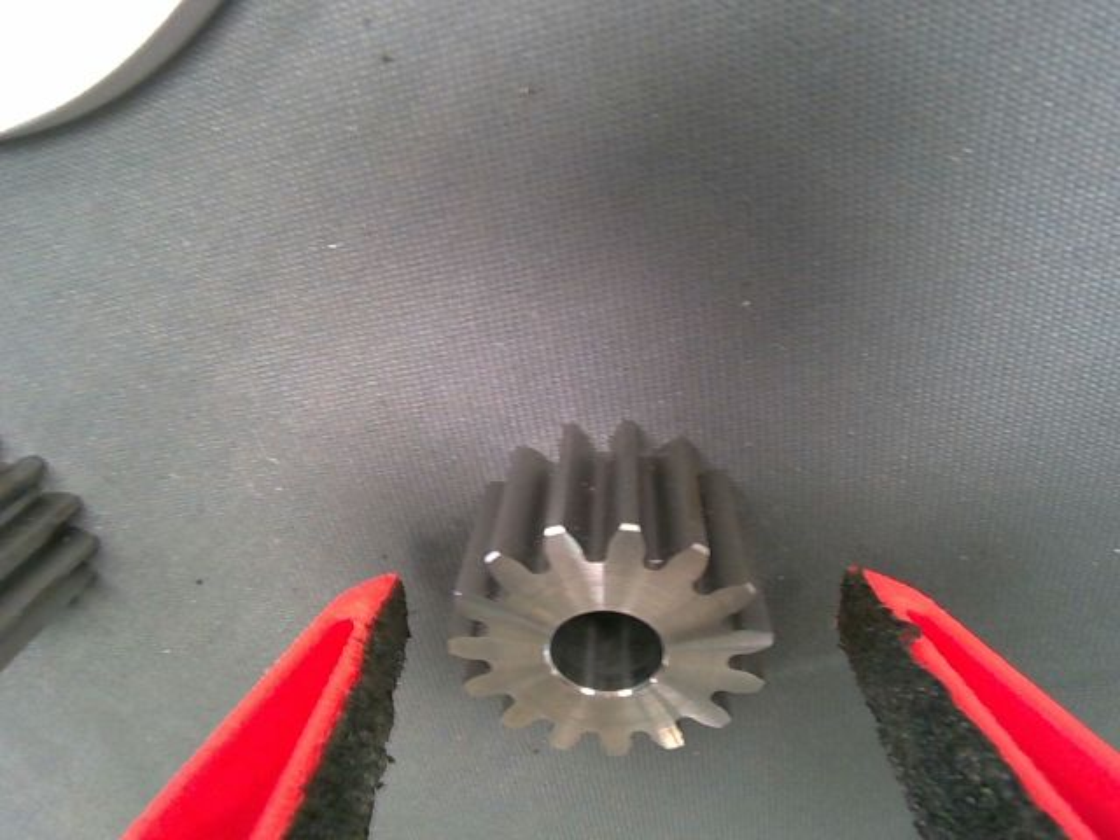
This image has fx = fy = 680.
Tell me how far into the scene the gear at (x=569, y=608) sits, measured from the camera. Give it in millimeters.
84
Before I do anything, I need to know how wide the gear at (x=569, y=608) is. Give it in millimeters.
40
